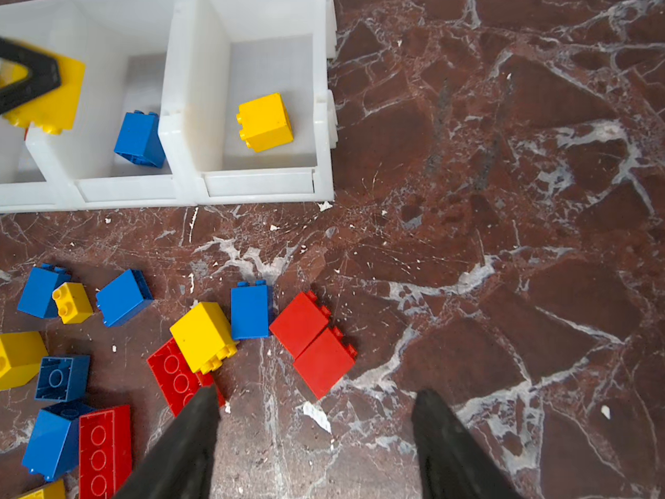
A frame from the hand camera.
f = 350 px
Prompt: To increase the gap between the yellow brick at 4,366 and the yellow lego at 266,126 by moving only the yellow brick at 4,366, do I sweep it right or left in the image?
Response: Left

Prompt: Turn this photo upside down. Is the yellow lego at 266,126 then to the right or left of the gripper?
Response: Right

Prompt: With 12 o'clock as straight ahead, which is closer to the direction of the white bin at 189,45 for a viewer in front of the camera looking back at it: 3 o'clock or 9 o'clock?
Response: 3 o'clock

